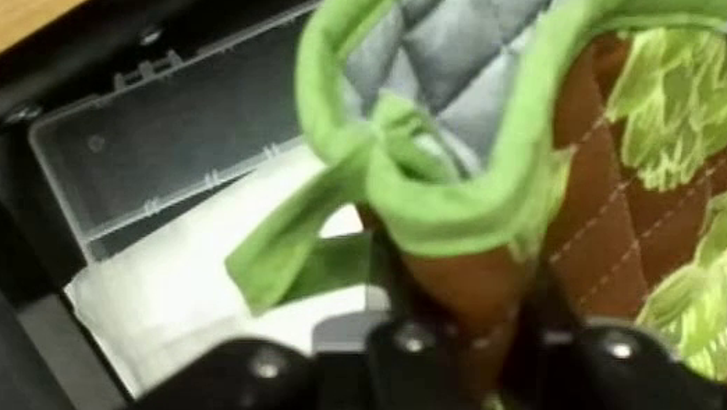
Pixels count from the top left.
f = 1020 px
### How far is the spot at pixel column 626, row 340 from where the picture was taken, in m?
0.132 m

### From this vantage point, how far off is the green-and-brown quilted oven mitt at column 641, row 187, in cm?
17.7 cm

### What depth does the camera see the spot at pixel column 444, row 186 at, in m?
0.142 m

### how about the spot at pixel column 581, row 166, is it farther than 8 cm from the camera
Yes

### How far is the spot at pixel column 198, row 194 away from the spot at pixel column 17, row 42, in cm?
10.3 cm

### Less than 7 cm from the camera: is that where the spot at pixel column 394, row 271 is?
No

